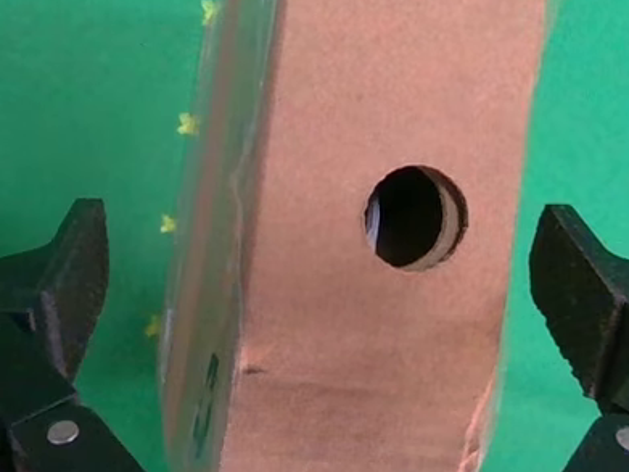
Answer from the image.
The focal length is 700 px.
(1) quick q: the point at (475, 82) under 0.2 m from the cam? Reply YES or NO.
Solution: YES
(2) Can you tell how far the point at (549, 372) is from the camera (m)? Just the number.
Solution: 0.401
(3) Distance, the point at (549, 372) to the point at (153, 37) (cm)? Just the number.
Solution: 28.2
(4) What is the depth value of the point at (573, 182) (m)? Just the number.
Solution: 0.404
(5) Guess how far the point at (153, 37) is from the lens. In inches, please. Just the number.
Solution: 14.0
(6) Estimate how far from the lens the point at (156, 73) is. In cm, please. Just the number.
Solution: 35.8
